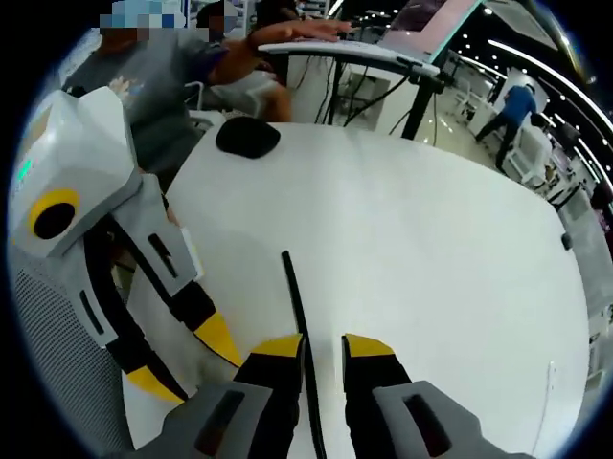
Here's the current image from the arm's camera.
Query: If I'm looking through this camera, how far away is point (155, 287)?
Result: 3.5 inches
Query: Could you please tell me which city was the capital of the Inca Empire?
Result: Cusco, in present-day Peru, was the capital of the Inca Empire.
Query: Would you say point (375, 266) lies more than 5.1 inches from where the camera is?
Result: yep
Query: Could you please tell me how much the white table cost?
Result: I'm sorry, but the photo doesn't show what the table cost, so I can't tell.
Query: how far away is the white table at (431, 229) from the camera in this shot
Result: 8.5 inches
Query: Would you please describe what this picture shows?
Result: A fisheye view shows a white table with a thin black stick-like object on it, two grippers with yellow tips, and people in a brightly lit room in the background.
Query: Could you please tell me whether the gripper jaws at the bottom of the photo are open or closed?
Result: The gripper jaws at the bottom are open, with a gap between their yellow tips.
